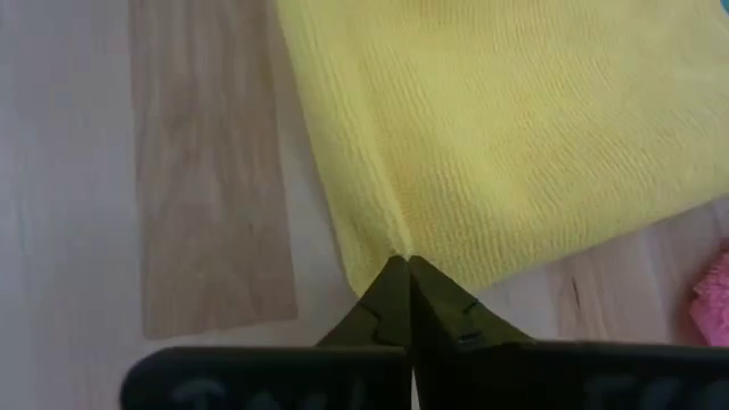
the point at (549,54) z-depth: 5.1 inches
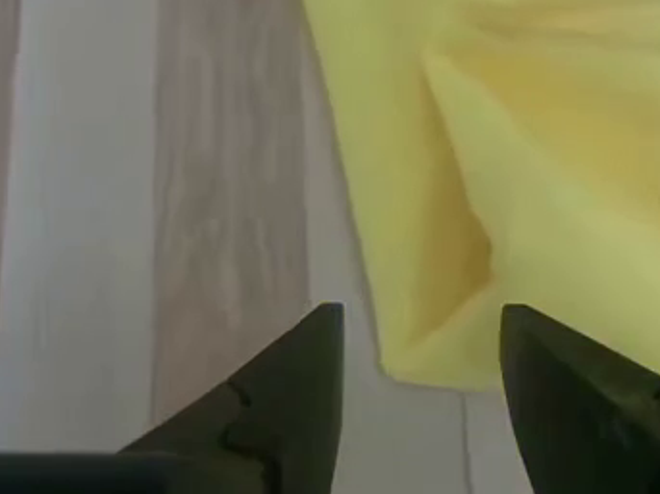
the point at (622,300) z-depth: 6.4 inches
